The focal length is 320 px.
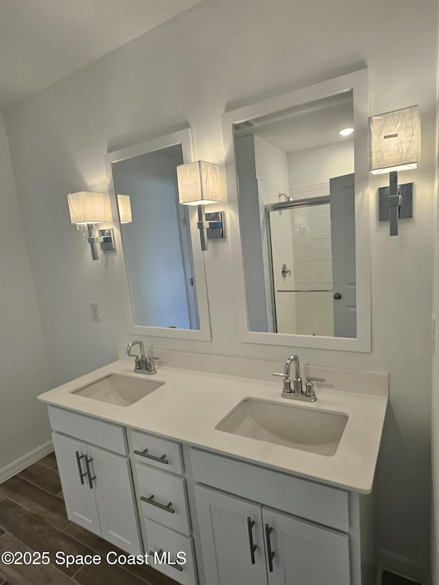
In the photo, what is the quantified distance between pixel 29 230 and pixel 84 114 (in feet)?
3.31

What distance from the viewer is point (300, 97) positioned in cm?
134

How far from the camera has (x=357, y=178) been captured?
50.7 inches

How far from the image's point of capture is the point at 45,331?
2.63m

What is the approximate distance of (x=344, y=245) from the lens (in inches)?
54.6

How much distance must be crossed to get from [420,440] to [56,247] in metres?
2.43

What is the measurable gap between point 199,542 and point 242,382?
0.69 metres

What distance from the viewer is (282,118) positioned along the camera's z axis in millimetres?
1428

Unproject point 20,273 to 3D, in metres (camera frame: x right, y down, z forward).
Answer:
(-1.53, -0.15, 2.50)

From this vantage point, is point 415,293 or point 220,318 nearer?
point 415,293

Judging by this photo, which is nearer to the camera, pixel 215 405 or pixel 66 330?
pixel 215 405

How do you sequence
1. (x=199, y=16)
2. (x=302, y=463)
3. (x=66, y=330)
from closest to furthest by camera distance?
(x=302, y=463)
(x=199, y=16)
(x=66, y=330)

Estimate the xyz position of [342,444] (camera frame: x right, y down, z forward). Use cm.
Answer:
(41, 51, 108)

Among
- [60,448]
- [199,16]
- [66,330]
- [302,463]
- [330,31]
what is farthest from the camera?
[66,330]

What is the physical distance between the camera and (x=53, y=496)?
217cm

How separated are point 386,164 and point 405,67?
36cm

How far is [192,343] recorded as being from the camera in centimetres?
186

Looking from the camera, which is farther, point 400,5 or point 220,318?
point 220,318

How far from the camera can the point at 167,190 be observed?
181 centimetres

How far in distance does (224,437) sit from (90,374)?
1115 mm

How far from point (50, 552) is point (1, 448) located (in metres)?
0.97

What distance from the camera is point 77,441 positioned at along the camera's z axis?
1.66m

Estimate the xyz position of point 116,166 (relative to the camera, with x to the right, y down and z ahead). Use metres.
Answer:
(-0.62, -0.76, 1.95)
